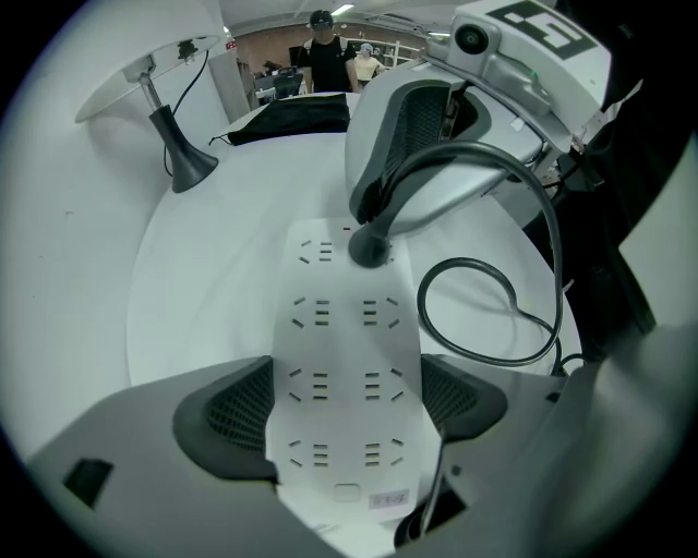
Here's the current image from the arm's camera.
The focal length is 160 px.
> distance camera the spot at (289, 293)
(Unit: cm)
9.9
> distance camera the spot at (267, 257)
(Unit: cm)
13.9
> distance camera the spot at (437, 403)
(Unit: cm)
6.5
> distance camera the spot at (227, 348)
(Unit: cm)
10.8
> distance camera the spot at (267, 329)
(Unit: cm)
11.6
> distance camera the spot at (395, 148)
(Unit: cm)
6.2
